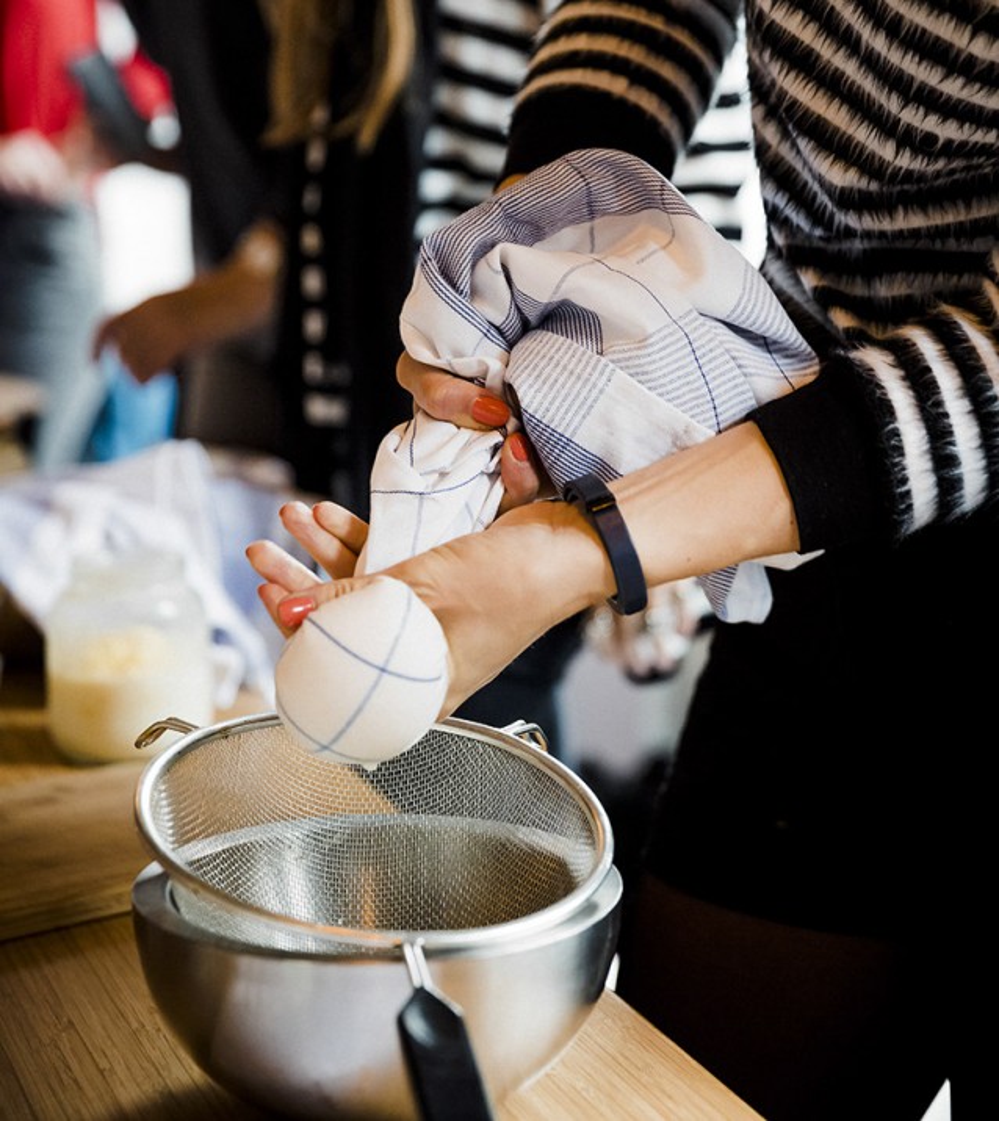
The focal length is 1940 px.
A gripper closing on the yellow butter in jar at column 126, row 655 needs an opening of about 107 mm.
The true width of the white cloth bundle at column 583, row 351 is 195 mm.
The real-world length of the black wristwatch at column 611, row 540 comes to approximately 62 mm.
The 3D distance between the metal mesh sieve at column 371, row 838 and the black wristwatch at column 611, row 540 comes to 172 mm.
Of the yellow butter in jar at column 126, row 655 and the metal mesh sieve at column 371, row 838, the camera is closer to the metal mesh sieve.
